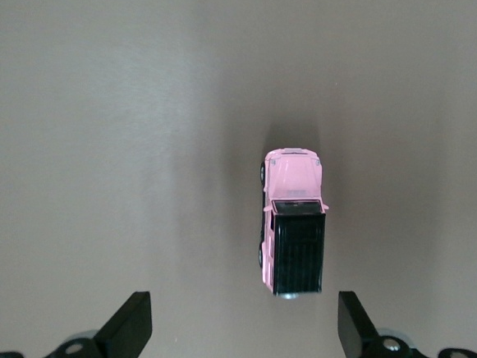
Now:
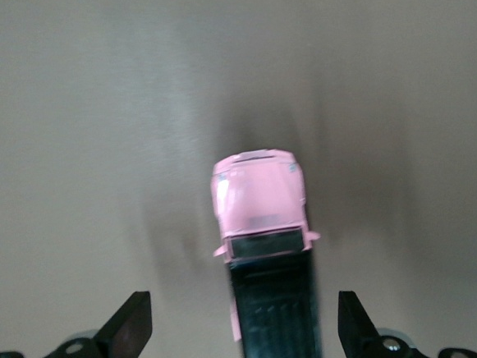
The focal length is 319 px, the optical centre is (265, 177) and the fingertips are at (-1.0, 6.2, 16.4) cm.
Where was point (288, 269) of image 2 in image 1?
[311, 223]
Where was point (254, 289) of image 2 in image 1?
[288, 233]
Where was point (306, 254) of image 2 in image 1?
[323, 216]
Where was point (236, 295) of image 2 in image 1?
[275, 236]
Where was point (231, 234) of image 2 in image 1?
[275, 199]
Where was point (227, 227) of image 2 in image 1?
[273, 194]
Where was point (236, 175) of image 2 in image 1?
[283, 162]
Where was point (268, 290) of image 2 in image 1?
[297, 235]
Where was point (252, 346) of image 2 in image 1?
[281, 269]
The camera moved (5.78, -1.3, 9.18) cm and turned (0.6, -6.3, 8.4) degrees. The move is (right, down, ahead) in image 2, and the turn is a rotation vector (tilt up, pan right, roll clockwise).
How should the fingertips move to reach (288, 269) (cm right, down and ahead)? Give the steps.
In image 1: (311, 223)
Lens distortion: small
Corrected for the turn = (311, 223) rotated by (-0.6, 6.3, -8.4) degrees = (354, 218)
Parallax in x = 354 - 288 = 66 px
Pixels from centre = 354 - 265 = 89 px
Depth = (focal length * move right - pixels from centre * move ahead) / parallax = (319 * 5.78 - 89 * 9.18) / 66 = (1843.82 - 817.02) / 66 = 1026.8 / 66 = 15.6 cm
Right of the camera = (x - centre x) * depth / focal length = (288 - 265) * 15.6 / 319 = 1.1 cm
Down from the camera = (y - centre y) * depth / focal length = (269 - 177) * 15.6 / 319 = 4.5 cm
Offset = (right, down, depth) - fingertips = (1.1, 4.5, 15.6) - (-1.0, 6.2, 16.4) = (2.1, -1.7, -0.8) cm
Between the fingers? maybe
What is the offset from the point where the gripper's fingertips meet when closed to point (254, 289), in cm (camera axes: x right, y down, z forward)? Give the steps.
In image 1: (288, 233)
Lens distortion: small
Corrected for the turn = (288, 233) rotated by (-0.6, 6.3, -8.4) degrees = (332, 231)
Parallax in x = 332 - 254 = 78 px
Pixels from centre = 332 - 265 = 67 px
Depth = (focal length * move right - pixels from centre * move ahead) / parallax = (319 * 5.78 - 67 * 9.18) / 78 = (1843.82 - 615.06) / 78 = 1228.76 / 78 = 15.8 cm
Right of the camera = (x - centre x) * depth / focal length = (254 - 265) * 15.8 / 319 = -0.5 cm
Down from the camera = (y - centre y) * depth / focal length = (289 - 177) * 15.8 / 319 = 5.5 cm
Offset = (right, down, depth) - fingertips = (-0.5, 5.5, 15.8) - (-1.0, 6.2, 16.4) = (0.5, -0.7, -0.6) cm
Between the fingers? yes
